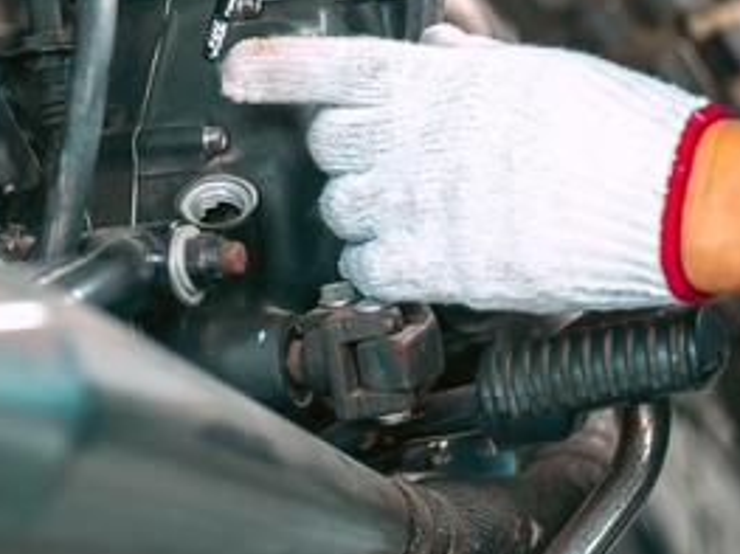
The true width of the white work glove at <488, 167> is 0.11 m.
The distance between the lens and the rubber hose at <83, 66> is 1.44 m.
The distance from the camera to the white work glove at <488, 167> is 1.47 m.
